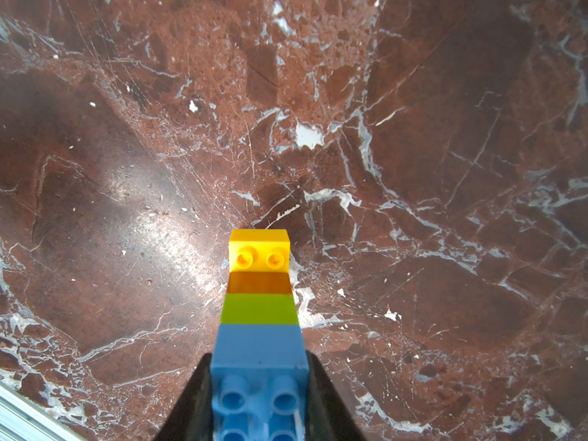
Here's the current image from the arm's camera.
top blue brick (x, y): column 258, row 344
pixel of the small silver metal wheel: Not found.
